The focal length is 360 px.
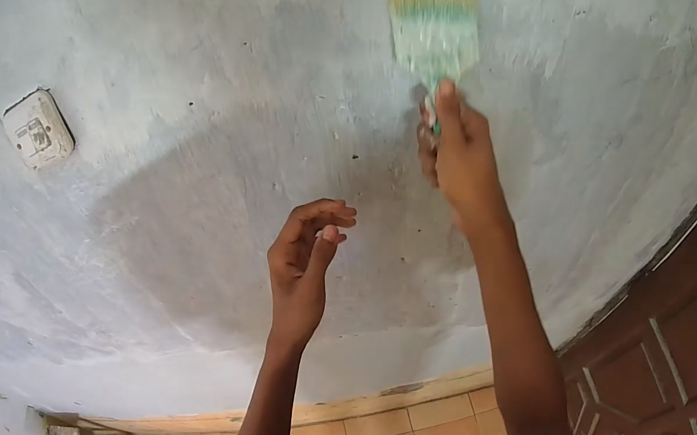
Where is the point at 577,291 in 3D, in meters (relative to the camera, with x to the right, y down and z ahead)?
(0.574, 0.173, 0.753)

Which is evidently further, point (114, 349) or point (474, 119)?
point (114, 349)

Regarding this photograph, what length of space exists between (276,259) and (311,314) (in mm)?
60

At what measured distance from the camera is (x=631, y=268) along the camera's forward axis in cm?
70.2

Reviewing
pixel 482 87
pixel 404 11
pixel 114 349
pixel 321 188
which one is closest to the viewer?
pixel 404 11

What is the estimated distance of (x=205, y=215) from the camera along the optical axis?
397mm

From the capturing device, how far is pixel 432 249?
1.717 feet

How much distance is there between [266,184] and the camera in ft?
1.260

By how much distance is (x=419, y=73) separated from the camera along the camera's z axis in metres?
0.273

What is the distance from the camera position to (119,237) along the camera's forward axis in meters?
0.394

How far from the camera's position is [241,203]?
396mm

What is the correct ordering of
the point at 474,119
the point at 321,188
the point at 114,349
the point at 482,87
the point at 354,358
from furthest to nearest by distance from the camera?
1. the point at 354,358
2. the point at 114,349
3. the point at 321,188
4. the point at 482,87
5. the point at 474,119

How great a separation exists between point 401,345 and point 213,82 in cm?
74.3

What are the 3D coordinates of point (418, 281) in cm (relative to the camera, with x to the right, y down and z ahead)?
(11.8, 10.9, 59.5)

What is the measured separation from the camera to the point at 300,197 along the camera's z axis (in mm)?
405

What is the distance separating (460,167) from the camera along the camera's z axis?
273 mm

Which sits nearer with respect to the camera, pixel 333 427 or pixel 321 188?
pixel 321 188

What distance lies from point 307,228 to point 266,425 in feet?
0.743

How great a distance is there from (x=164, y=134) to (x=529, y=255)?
0.586 meters

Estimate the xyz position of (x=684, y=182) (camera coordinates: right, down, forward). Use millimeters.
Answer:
(633, -97, 456)

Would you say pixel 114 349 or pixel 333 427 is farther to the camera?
pixel 333 427

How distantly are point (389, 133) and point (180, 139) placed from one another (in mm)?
208

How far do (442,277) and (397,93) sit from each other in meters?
0.370
